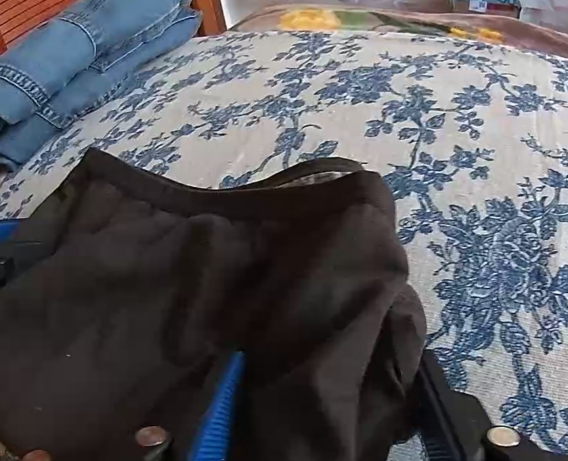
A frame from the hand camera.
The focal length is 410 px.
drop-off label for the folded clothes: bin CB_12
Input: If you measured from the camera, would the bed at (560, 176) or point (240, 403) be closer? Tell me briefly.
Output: Going with point (240, 403).
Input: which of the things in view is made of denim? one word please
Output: jeans
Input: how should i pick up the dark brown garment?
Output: pinch the waistband and lift gently
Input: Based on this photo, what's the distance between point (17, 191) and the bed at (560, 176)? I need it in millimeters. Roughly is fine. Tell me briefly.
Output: Roughly 353 mm.
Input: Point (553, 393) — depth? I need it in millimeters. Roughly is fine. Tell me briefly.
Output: I'd say 104 mm.
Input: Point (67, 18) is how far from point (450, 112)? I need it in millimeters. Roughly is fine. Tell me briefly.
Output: 317 mm
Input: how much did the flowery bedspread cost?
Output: can't tell that from a photo
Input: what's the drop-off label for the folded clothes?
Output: bin CB_12
